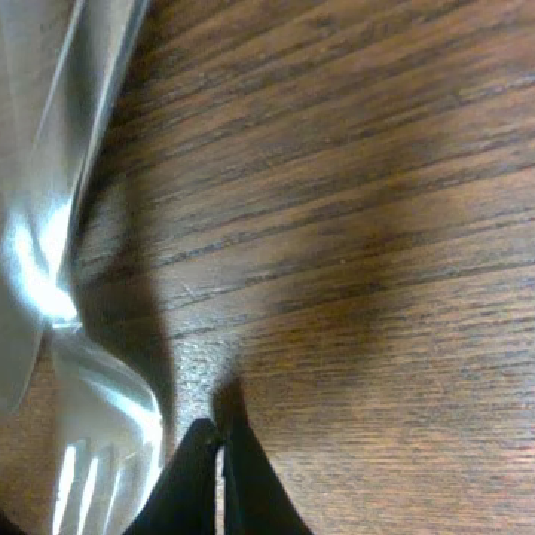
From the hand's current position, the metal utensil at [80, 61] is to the left.
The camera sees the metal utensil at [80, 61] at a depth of 69 mm.
